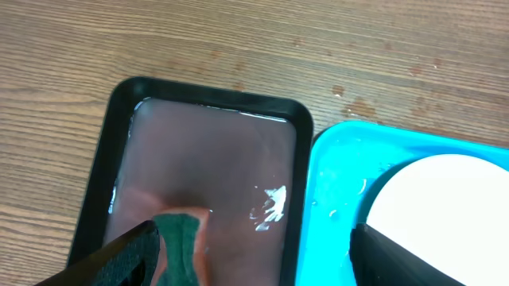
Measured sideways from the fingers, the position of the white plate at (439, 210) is 7.3 inches to the right.
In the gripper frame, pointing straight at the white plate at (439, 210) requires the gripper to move down.
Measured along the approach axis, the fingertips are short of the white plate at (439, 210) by 5.1 inches.
